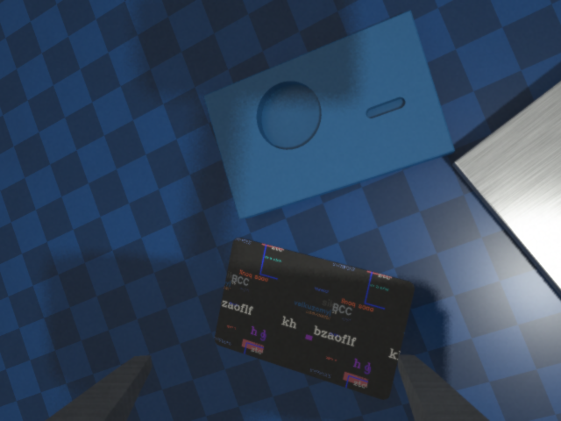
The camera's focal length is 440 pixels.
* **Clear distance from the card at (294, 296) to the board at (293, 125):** 1 cm
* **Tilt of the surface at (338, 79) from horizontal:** 0°
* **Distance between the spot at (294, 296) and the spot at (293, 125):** 8 cm
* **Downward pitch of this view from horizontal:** 71°
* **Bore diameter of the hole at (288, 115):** 3 cm
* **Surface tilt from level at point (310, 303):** 0°
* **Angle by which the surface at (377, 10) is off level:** 0°
